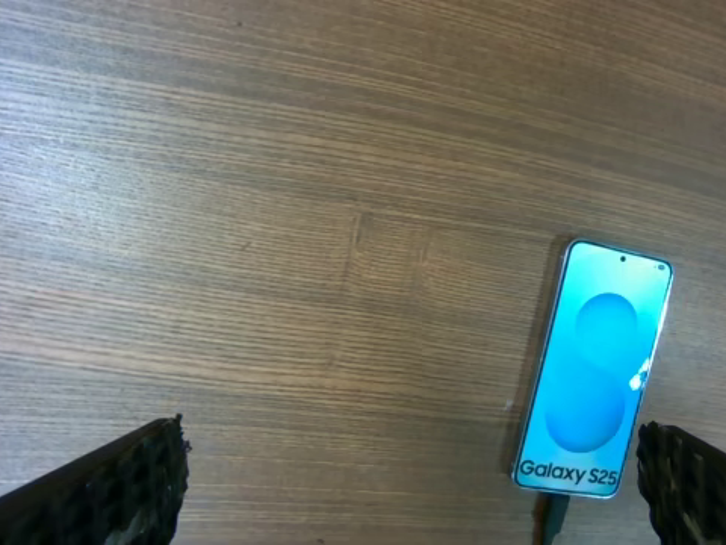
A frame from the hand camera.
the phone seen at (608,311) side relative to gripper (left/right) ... right
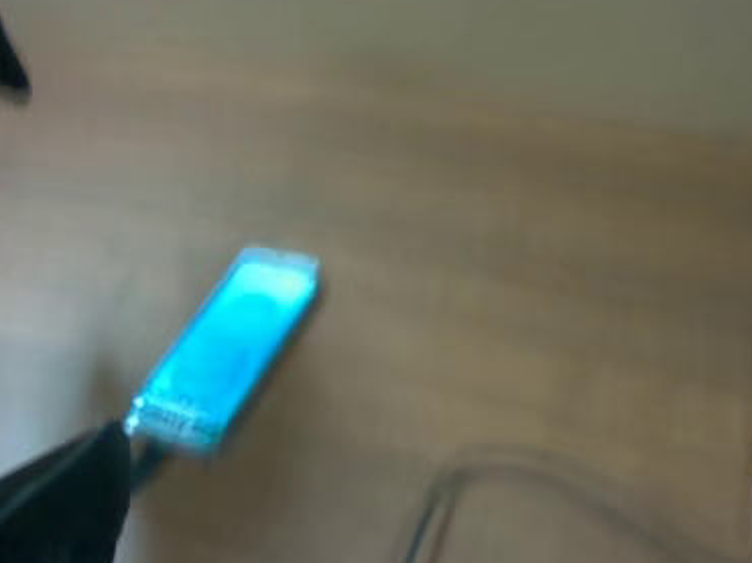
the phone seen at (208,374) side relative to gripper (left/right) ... left
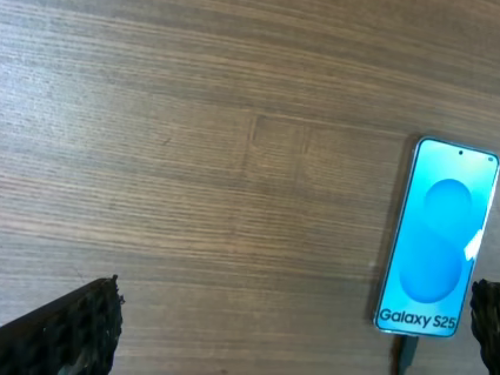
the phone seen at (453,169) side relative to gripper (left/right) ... right
